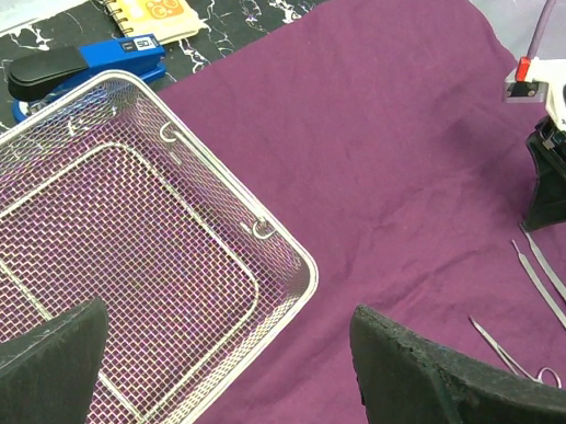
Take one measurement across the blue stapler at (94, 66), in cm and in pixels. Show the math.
True size ≈ 14.3 cm
Endpoints: (10, 92), (161, 47)
Apparent size = √((161 - 10)² + (92 - 47)²) = 158 px
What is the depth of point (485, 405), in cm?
7.0
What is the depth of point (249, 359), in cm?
31.5
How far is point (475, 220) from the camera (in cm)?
48.0
